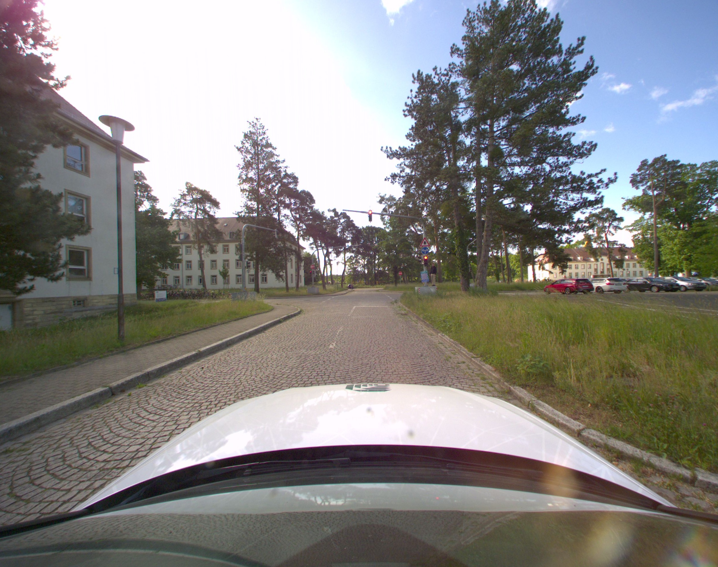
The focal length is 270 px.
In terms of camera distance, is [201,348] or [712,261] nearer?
[201,348]

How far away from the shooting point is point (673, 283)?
77.2 ft

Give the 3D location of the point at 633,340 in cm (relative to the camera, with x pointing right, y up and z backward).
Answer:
(505, -109, -504)

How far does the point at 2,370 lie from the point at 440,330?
920 centimetres

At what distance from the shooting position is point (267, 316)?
12.5 meters

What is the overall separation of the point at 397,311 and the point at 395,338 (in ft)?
25.4

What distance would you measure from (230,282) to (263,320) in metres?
57.2

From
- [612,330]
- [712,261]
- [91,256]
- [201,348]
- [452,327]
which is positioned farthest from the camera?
[712,261]

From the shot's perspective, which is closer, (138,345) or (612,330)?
(612,330)

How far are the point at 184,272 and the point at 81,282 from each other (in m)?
50.1

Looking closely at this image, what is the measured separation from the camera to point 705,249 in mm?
21616

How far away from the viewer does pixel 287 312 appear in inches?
593

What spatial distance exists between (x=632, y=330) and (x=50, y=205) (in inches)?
612

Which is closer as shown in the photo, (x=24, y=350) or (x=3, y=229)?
(x=24, y=350)

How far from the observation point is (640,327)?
522 centimetres

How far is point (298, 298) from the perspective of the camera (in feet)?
99.8

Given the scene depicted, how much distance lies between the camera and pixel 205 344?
6.98 m

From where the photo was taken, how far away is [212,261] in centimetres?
6213

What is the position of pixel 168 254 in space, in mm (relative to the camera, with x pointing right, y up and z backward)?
(-24591, 3380, -33829)

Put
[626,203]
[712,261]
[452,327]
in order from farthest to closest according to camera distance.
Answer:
[626,203] → [712,261] → [452,327]

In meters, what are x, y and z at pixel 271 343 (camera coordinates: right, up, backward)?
(-2.54, -1.66, -7.37)

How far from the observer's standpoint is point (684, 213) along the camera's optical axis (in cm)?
6345

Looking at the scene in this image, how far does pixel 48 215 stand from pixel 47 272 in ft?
11.5
